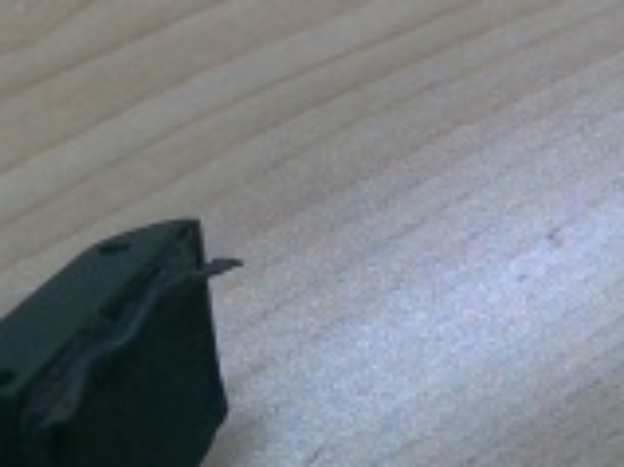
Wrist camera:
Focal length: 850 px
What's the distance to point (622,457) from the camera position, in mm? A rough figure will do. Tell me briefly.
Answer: Close to 112 mm.
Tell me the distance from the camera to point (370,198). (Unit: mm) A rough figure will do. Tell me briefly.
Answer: Looks like 134 mm.
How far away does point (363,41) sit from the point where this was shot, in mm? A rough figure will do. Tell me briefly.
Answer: About 150 mm.
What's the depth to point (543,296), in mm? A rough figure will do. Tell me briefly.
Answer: Close to 125 mm.
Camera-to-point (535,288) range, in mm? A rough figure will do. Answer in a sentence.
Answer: Its depth is about 126 mm.
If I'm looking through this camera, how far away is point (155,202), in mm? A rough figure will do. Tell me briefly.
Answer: About 133 mm.
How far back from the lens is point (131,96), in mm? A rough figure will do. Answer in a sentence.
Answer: I'd estimate 143 mm.
